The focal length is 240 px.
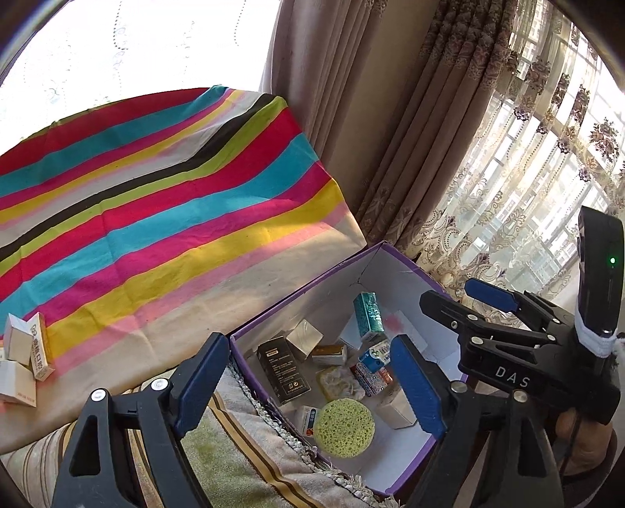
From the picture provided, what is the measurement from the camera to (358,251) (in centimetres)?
36.9

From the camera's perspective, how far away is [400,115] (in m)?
0.752

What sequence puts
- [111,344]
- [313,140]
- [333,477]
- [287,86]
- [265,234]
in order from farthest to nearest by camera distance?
1. [313,140]
2. [287,86]
3. [265,234]
4. [111,344]
5. [333,477]

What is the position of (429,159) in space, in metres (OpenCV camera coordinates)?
(0.441, -0.403, 0.729)

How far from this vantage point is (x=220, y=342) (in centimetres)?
10.2

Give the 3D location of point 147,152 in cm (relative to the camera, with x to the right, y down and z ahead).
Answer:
(-37.3, -27.2, 41.8)

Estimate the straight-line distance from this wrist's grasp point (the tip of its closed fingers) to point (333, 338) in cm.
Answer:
25.9

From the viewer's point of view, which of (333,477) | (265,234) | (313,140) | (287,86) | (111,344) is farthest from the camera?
(313,140)

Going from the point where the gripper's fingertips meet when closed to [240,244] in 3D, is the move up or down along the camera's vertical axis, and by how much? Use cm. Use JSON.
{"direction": "up", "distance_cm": 7.0}

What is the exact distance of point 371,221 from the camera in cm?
105.6

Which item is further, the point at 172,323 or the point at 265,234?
the point at 265,234

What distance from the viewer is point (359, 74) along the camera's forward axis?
49.7cm

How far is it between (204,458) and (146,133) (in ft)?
2.141

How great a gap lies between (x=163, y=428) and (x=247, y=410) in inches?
5.40

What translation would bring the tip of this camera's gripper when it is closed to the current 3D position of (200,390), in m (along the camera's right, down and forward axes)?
(-0.041, 0.011, -0.053)

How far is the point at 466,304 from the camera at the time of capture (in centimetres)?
100.3

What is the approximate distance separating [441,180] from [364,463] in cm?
90.8

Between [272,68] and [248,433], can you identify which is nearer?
[248,433]

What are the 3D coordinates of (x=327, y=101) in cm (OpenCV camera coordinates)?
(4.8, -42.2, 49.3)

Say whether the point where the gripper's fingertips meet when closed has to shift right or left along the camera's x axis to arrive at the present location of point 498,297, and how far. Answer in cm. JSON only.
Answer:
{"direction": "right", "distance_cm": 16.8}

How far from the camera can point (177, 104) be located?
1.496ft

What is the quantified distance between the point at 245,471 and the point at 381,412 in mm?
258

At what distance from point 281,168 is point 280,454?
42.4 centimetres

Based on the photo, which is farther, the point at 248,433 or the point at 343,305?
the point at 343,305

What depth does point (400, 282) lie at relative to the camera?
1.321 ft

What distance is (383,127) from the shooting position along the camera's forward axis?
0.804 meters

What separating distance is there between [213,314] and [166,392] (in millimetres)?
181
